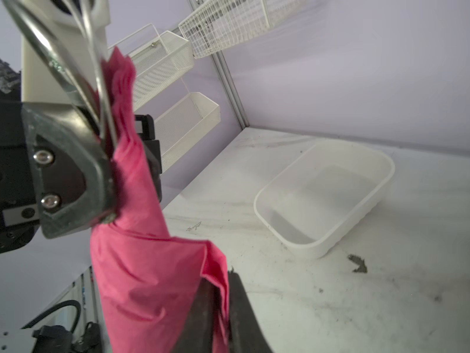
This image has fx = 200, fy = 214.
end effector to the white plastic tub at [314, 201] axial (cm): 29.4
the white plastic tub at [314, 201] left-right offset relative to the gripper (cm): right: 21.4
